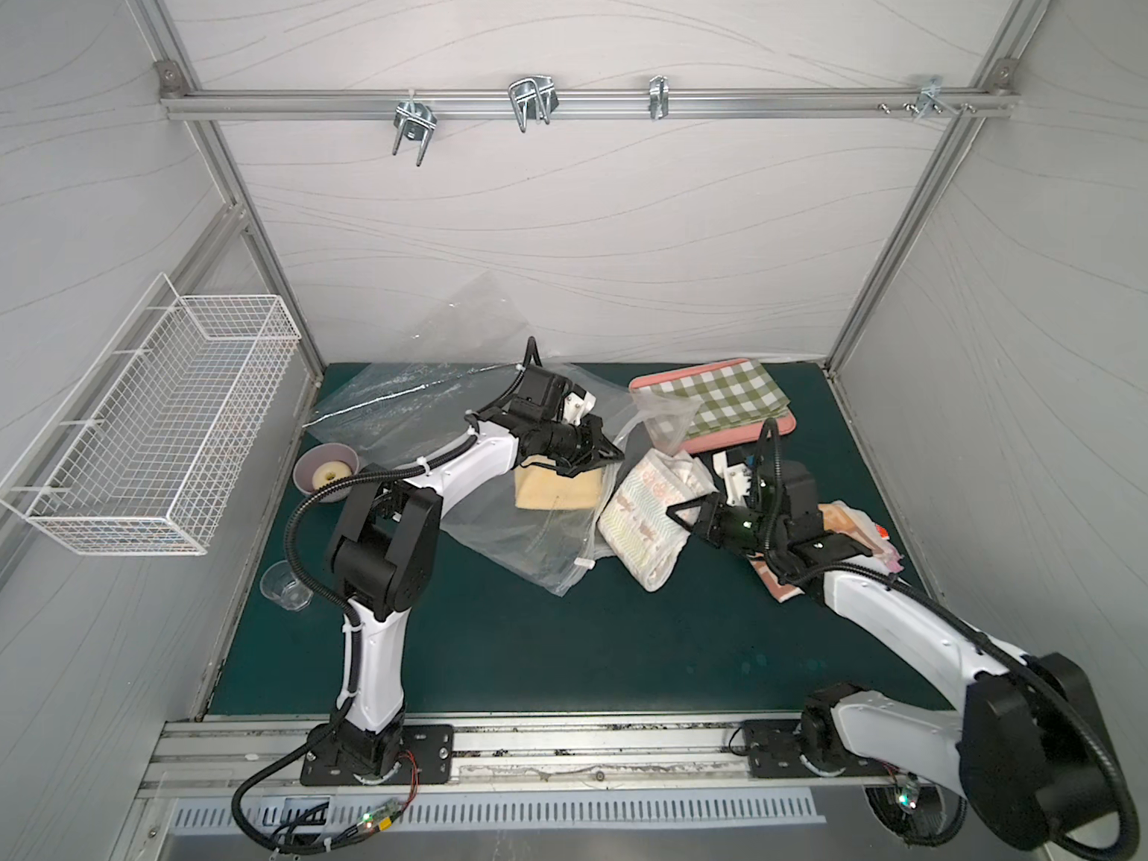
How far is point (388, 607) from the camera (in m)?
0.532
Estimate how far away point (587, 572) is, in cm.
82.3
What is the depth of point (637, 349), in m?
1.250
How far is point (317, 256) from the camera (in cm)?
104.7
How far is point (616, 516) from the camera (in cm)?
91.6
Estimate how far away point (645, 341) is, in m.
1.237
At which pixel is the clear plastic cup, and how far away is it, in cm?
(278, 584), 88.1 cm
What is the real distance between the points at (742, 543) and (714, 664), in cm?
22.6
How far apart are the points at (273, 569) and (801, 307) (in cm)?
113.7
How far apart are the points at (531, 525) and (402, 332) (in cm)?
56.2
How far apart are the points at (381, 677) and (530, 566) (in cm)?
31.3
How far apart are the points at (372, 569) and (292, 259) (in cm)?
76.0
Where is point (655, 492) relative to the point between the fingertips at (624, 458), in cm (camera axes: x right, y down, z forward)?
4.8, 5.2, -2.1
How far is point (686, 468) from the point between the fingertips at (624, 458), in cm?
10.1
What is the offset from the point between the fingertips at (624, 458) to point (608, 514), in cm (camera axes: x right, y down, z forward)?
-2.3, 9.7, 2.8
